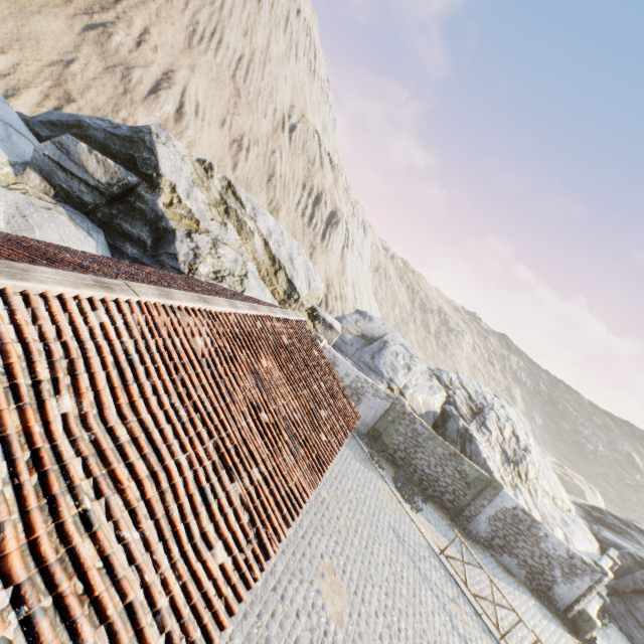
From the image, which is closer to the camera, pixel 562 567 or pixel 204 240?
pixel 204 240

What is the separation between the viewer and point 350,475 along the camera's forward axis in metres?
14.3

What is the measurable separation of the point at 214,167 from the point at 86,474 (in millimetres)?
17233

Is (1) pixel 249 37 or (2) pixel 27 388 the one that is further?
(1) pixel 249 37

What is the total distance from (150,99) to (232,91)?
46.9 ft

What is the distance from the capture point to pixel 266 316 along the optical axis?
919cm

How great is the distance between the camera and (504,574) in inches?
627

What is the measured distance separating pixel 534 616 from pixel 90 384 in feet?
66.9

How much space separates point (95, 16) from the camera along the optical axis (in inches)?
1089

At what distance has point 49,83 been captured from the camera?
23219mm

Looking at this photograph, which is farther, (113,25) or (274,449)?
(113,25)

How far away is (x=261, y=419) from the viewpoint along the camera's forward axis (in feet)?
19.8

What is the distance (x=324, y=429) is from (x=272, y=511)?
3.38m

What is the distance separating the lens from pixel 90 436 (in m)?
3.28

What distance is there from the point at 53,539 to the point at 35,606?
0.43m

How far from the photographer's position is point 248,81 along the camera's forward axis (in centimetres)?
4150

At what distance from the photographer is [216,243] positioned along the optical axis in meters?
15.0

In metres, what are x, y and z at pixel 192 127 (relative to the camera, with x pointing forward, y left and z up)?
(31.66, 12.71, 19.14)

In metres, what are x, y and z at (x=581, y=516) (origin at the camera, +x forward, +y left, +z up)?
(29.77, -23.95, -18.00)

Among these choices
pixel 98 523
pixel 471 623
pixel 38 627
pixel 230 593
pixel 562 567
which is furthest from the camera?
pixel 562 567

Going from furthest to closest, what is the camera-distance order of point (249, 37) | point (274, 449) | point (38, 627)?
point (249, 37) → point (274, 449) → point (38, 627)

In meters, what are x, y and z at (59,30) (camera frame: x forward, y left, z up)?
(25.41, 20.68, 22.98)

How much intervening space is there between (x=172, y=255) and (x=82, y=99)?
2182cm
